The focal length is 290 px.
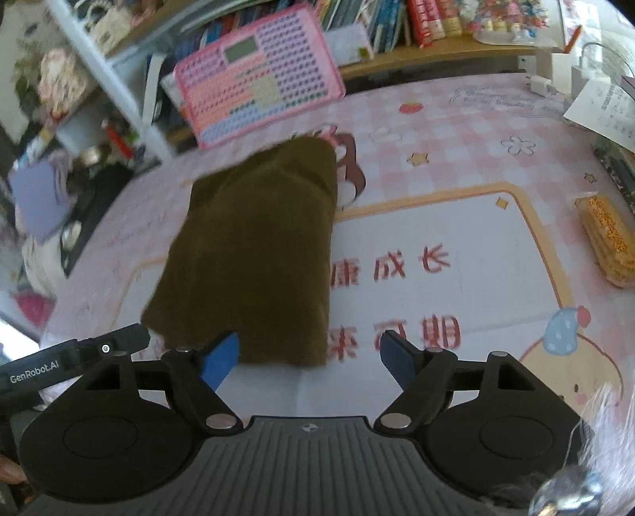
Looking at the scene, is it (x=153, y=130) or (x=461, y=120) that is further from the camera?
(x=153, y=130)

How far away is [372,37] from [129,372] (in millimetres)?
622

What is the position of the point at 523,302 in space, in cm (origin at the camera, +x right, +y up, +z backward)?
(15.3, -2.7, -16.8)

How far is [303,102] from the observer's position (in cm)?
47.9

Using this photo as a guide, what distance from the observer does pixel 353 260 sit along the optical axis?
0.824ft

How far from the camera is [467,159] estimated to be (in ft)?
0.879

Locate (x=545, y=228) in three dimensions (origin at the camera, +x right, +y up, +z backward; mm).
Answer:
(200, 30, -188)

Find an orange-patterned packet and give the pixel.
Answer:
[603,238]

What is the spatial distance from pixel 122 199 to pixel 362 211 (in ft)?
2.136

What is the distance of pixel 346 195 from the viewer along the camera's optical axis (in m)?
0.305

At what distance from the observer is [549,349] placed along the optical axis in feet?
0.462

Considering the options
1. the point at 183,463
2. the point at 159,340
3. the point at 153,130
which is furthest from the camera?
the point at 153,130

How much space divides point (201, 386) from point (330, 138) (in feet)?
1.271

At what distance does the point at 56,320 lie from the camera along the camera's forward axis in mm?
452

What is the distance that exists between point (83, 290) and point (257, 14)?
63.3 cm

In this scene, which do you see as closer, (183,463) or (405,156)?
(183,463)

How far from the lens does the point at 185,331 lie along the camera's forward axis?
22.1cm

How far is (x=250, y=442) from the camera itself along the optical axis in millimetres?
50
